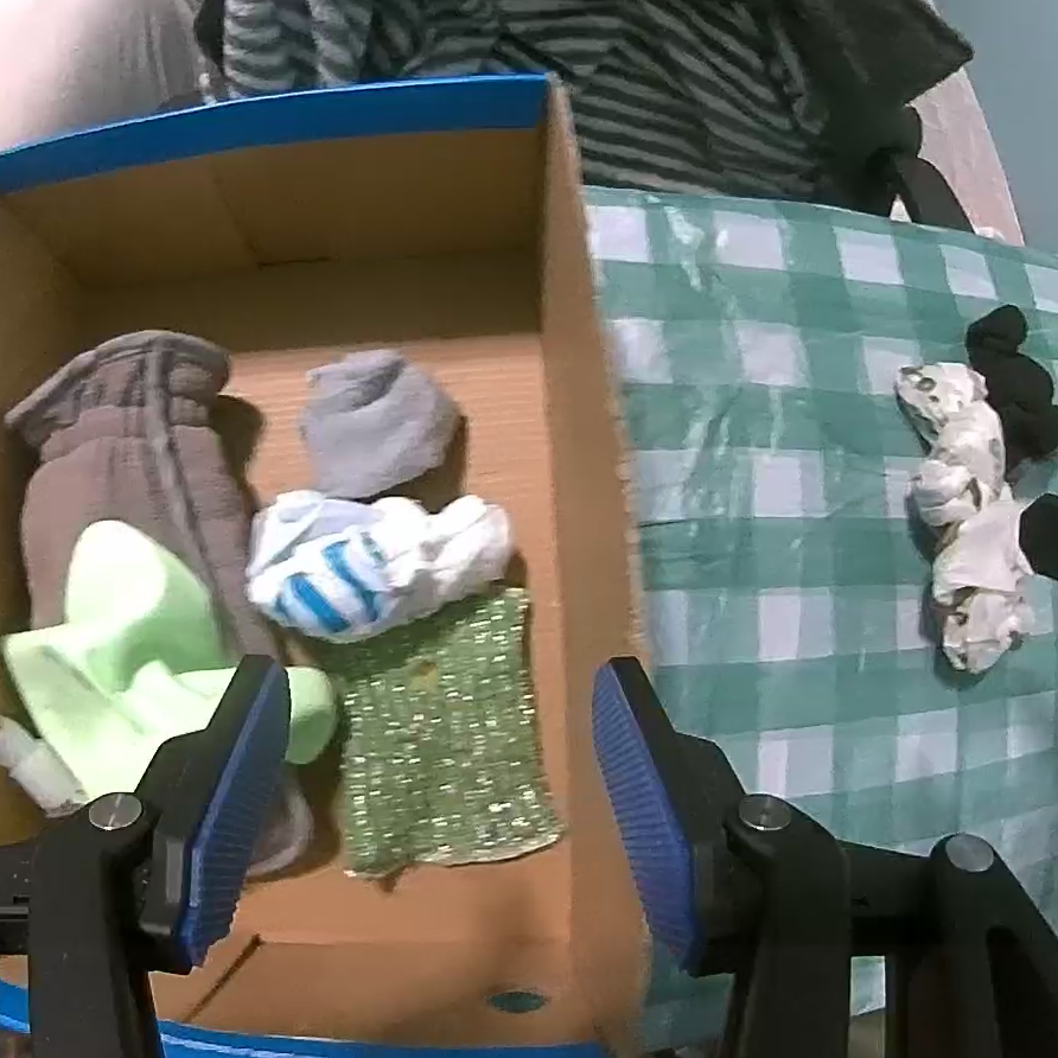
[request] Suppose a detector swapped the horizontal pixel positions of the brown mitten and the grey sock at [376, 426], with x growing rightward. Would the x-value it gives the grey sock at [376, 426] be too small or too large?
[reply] Too small
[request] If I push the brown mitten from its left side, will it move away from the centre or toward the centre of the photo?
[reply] Toward the centre
